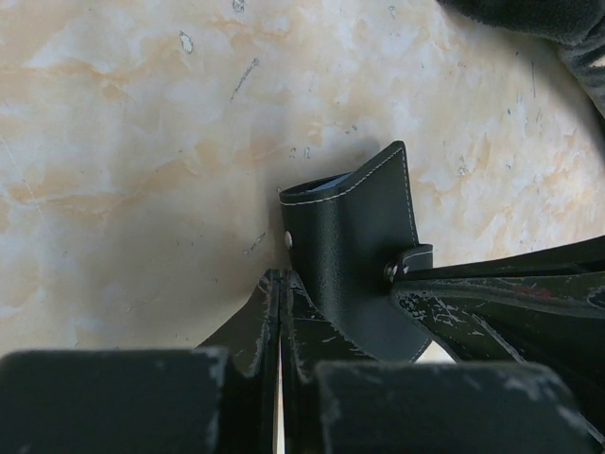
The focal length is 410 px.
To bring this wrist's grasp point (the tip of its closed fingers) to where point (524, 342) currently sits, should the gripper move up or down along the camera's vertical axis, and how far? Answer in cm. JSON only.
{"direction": "down", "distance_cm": 1.8}

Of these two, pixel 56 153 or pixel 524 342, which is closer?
pixel 56 153

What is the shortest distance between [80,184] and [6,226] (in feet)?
0.067

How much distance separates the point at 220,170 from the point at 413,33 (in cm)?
11.9

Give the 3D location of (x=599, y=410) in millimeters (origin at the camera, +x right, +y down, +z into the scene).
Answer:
(84, 52, 119)

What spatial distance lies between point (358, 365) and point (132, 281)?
0.332 feet

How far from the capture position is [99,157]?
108mm

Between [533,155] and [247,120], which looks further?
[533,155]

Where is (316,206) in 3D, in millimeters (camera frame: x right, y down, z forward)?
(4, -7, 141)

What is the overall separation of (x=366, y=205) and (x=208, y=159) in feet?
0.201

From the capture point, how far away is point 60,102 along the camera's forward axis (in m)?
0.101

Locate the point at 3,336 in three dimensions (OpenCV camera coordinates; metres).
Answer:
(-0.076, 0.028, 0.099)

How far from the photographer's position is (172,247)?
0.412 feet

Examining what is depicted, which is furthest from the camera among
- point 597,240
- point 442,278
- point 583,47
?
point 583,47

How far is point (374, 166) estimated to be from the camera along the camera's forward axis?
0.521ft

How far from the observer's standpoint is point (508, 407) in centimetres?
3.2

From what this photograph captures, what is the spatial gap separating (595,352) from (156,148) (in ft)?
0.455

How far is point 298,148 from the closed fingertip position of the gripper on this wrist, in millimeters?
49

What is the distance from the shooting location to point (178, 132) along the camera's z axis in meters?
0.122

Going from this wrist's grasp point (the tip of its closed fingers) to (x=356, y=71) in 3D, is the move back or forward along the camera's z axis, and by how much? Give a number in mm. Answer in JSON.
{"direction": "forward", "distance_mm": 20}

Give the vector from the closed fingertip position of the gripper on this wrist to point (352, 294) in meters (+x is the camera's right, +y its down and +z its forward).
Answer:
(0.027, 0.006, 0.008)

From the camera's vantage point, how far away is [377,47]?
175 mm

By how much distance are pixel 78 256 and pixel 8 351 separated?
29 mm

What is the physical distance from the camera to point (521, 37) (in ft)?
0.847

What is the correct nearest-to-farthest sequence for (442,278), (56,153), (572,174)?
(56,153)
(442,278)
(572,174)

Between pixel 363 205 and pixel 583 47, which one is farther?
pixel 583 47

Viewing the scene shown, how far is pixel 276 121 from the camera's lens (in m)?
0.146
